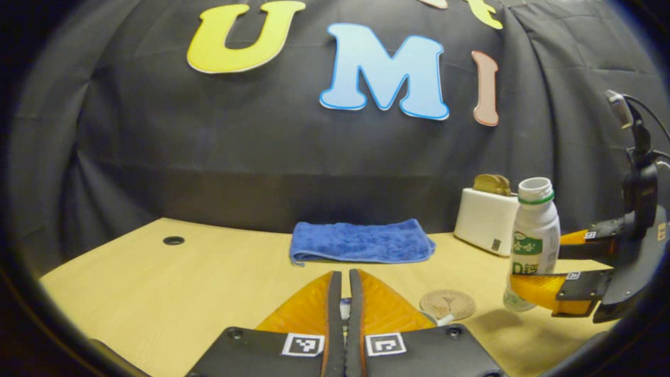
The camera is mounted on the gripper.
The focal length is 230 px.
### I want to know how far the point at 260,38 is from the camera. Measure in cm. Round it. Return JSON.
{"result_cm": 49}

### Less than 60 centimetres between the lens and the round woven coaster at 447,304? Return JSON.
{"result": true}

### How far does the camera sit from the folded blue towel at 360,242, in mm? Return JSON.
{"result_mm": 536}

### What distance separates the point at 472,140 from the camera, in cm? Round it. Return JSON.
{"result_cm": 63}

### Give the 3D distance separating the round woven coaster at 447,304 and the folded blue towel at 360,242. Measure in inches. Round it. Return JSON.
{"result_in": 11}

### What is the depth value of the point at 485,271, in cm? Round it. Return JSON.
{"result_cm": 40}

